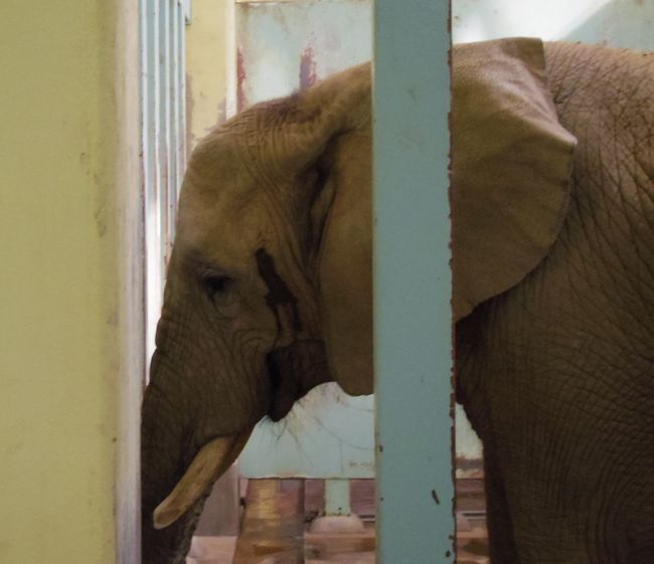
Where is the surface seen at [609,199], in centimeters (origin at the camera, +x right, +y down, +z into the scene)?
(58, -17, 239)

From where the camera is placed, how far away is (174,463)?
8.98 feet

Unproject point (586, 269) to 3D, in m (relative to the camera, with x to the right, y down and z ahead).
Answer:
(0.53, -0.02, 2.38)

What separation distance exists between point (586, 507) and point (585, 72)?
936mm

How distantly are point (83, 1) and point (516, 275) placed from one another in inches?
40.8

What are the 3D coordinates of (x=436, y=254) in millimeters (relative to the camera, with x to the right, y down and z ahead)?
(130, -32, 1381)

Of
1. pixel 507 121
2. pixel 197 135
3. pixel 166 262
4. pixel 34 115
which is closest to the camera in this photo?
pixel 34 115

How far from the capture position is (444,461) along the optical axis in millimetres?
1396

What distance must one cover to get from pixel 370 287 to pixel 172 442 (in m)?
0.65

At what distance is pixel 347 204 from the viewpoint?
247cm

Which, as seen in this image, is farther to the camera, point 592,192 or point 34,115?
point 592,192

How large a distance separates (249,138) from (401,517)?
1.41 metres

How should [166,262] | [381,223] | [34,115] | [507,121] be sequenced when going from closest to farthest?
[381,223] < [34,115] < [507,121] < [166,262]

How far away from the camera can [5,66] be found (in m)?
1.85

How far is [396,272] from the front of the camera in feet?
4.52

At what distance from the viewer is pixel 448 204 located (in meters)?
1.38

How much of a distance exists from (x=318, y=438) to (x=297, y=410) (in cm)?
17

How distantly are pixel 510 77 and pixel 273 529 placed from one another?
9.92ft

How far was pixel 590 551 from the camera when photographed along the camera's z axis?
2.47 metres

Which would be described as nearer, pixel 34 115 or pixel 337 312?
pixel 34 115

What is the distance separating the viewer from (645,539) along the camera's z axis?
2.49 meters

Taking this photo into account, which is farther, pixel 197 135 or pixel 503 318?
pixel 197 135

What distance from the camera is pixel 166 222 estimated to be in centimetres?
391
